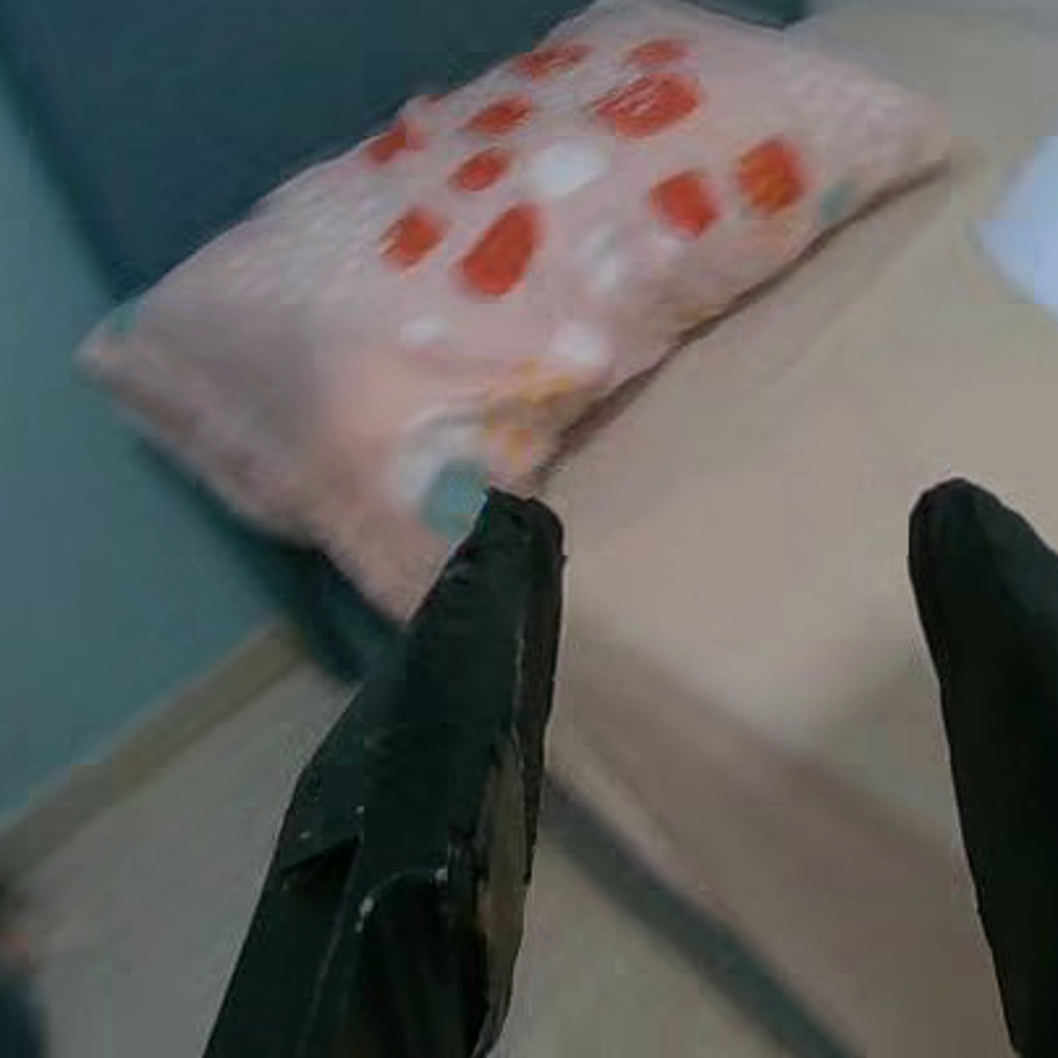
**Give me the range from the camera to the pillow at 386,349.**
around 63.5 cm

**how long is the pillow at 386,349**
around 56.3 cm

